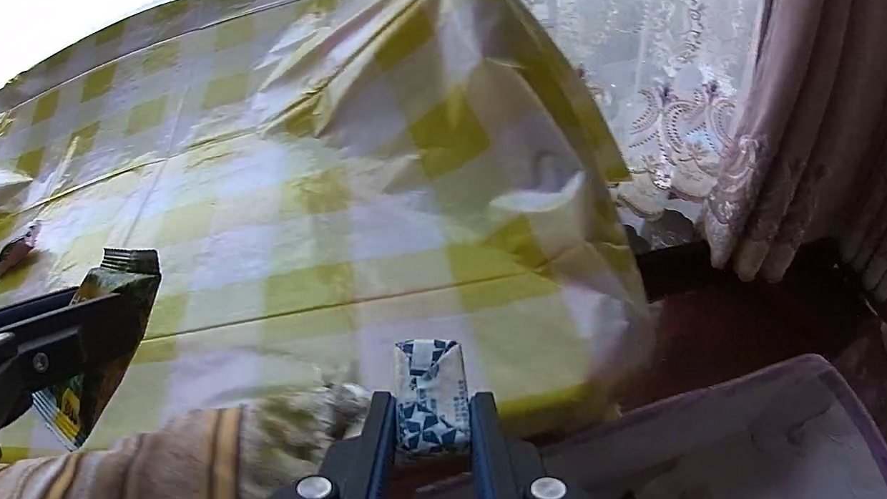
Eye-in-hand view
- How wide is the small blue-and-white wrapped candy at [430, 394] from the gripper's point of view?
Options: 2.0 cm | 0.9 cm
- 2.0 cm
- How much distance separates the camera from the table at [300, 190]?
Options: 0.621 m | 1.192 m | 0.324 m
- 0.324 m
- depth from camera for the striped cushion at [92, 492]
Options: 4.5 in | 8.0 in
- 4.5 in
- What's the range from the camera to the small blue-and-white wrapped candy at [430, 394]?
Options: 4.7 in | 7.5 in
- 4.7 in
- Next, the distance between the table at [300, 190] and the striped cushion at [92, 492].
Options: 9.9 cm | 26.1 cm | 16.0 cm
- 26.1 cm
